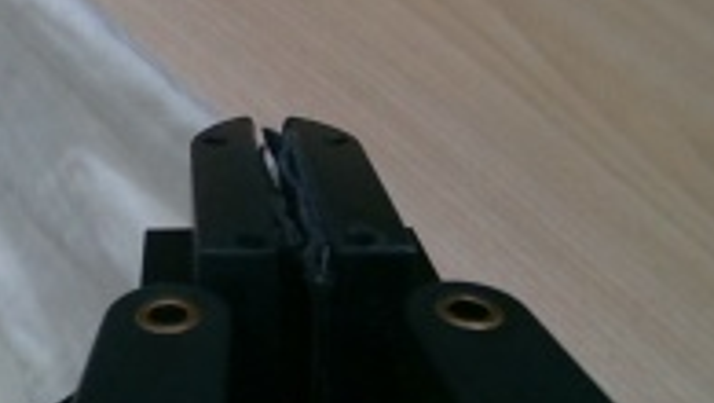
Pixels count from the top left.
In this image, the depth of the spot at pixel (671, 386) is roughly 202 millimetres.
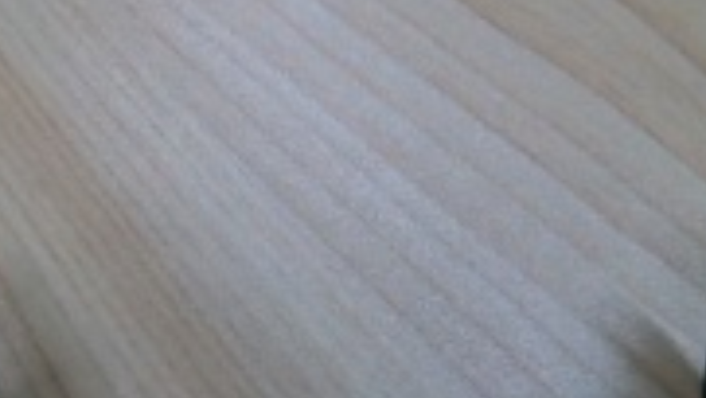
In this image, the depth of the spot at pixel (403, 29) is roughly 126 millimetres.
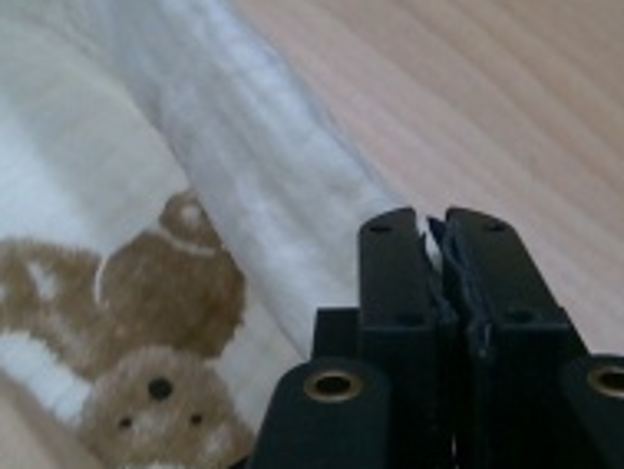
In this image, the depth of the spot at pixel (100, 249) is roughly 171 millimetres.
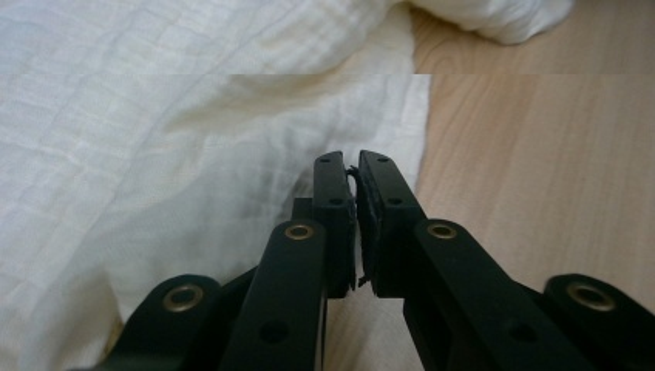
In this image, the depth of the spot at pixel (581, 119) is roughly 157 millimetres.
